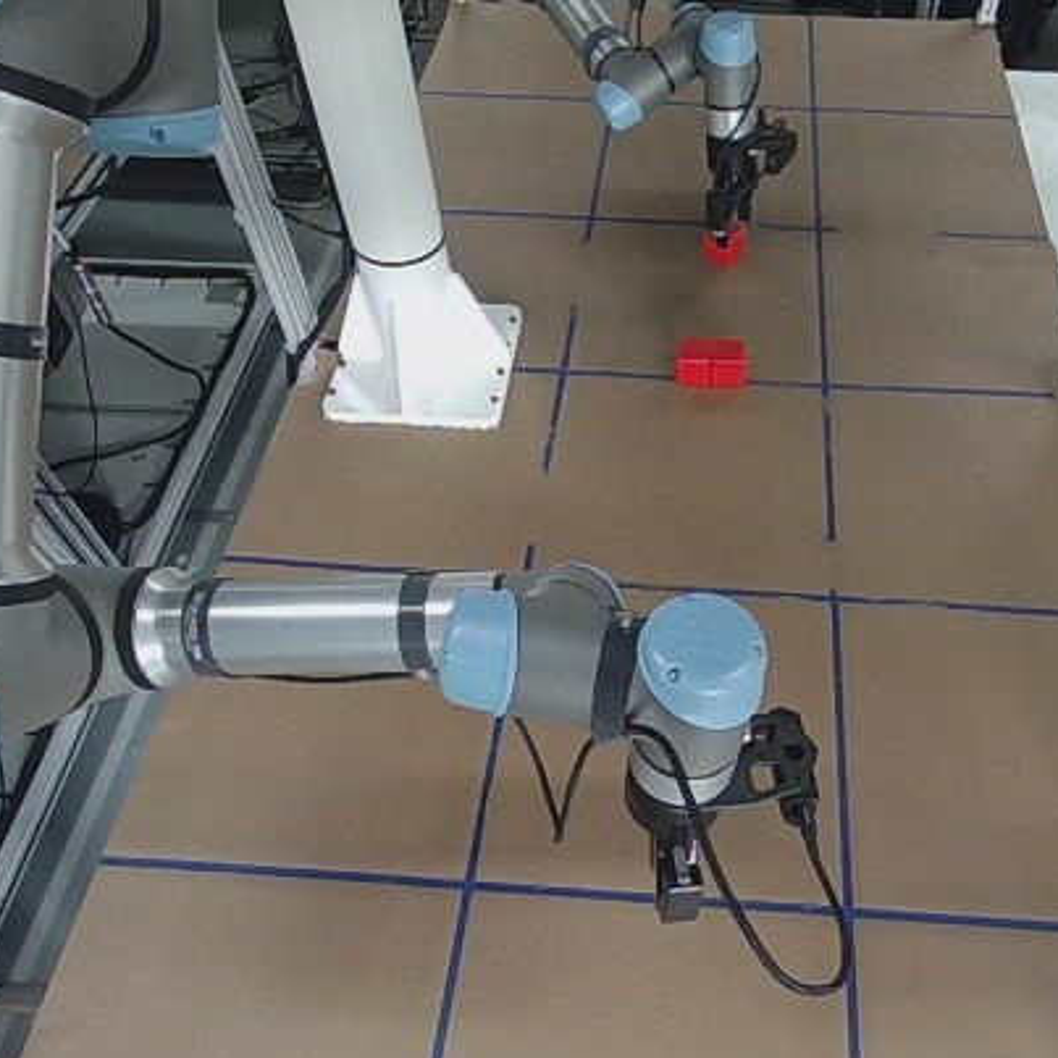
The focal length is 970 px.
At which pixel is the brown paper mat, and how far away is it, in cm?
(429, 988), 96.5 cm
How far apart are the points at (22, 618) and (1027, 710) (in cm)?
100.2
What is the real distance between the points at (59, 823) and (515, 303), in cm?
135.8
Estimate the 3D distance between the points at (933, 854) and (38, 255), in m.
0.940
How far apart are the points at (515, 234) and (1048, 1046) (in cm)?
145.6
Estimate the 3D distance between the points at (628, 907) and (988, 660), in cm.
53.4
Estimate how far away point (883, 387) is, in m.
1.463
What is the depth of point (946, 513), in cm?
132.0
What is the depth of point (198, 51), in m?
0.657
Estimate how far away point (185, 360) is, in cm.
256.0
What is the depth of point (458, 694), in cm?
58.8
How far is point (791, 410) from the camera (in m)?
1.439
